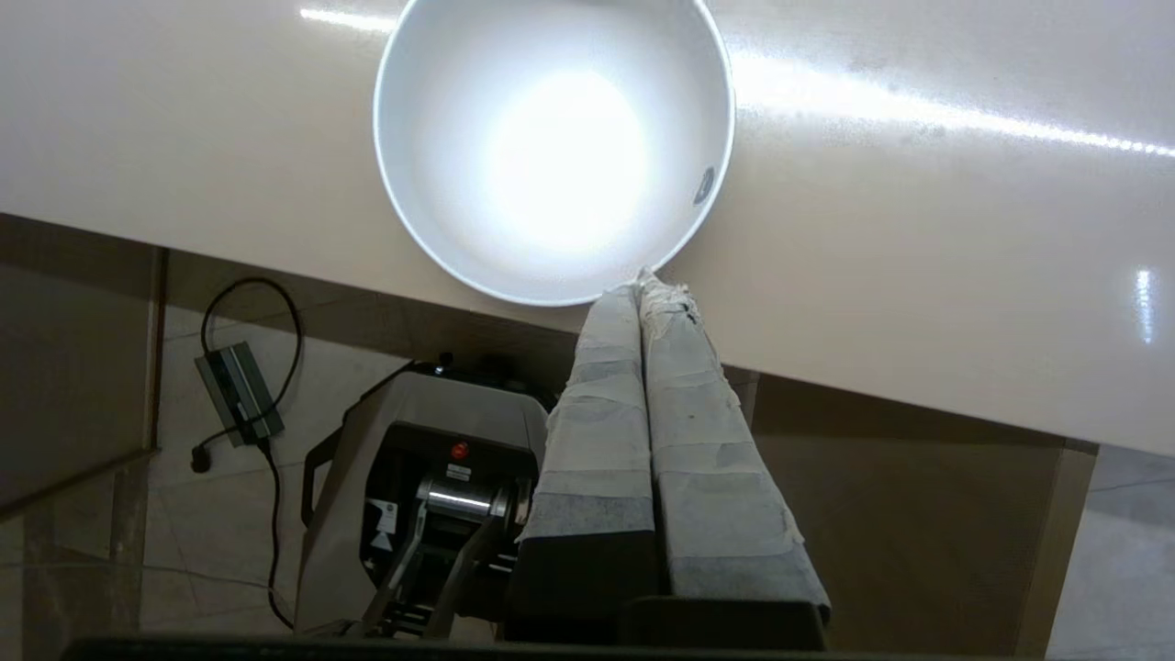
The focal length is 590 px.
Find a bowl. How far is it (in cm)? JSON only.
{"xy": [553, 113], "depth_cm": 22.5}
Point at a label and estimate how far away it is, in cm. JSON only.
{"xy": [459, 474], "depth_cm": 105.1}
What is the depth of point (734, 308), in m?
0.249
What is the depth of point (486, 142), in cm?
22.2
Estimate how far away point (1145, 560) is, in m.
1.188
